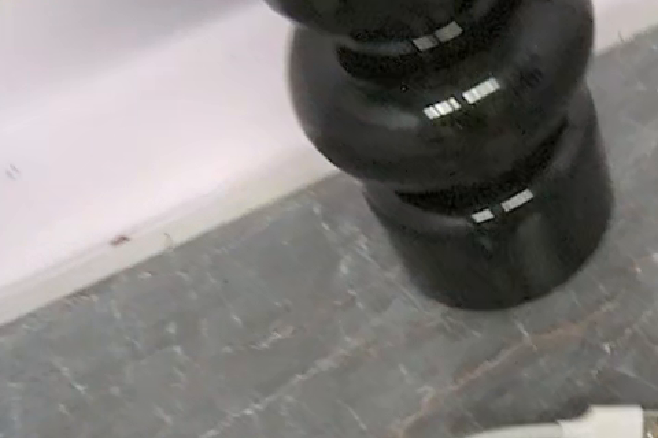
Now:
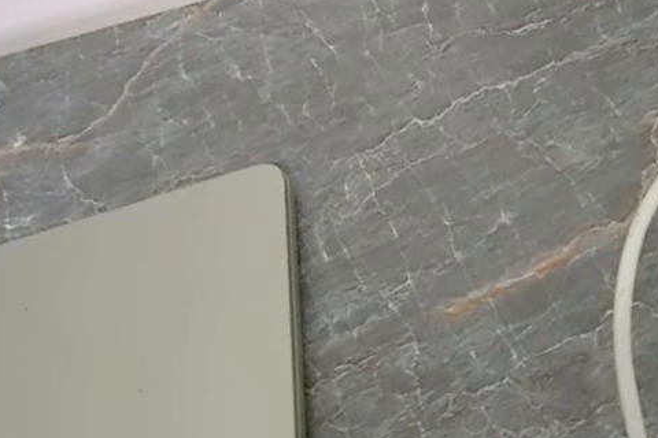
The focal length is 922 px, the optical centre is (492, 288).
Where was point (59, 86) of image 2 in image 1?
out of view
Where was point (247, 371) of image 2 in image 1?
out of view
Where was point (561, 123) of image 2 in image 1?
out of view
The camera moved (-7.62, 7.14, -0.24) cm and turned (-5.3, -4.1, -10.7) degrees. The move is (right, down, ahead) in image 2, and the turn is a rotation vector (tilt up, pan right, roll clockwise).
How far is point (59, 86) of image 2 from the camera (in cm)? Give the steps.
In image 1: out of view, so can't triangulate
Depth by eye ≈ 42.9 cm
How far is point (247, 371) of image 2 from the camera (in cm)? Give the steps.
In image 1: out of view, so can't triangulate
Depth by eye ≈ 30.8 cm
